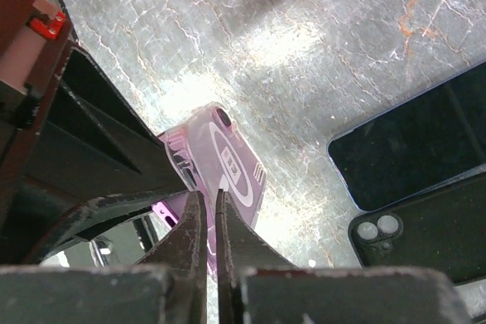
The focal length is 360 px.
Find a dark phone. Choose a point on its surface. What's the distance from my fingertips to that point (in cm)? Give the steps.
Where the fingertips would meet: at (213, 199), depth ≈ 14.9 cm
Dark phone: at (474, 118), depth ≈ 26.8 cm
Ahead = object depth - fingertip depth = 26.8 - 14.9 = 11.9 cm
Right of the fingertips ≈ 19.6 cm
Down from the fingertips ≈ -4.7 cm
Straight-line distance = √(ahead² + right² + down²) = √(11.9² + 19.6² + (-4.7)²) = 23.4 cm
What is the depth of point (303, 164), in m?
0.327
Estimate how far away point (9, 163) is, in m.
0.080
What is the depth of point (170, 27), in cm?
36.0
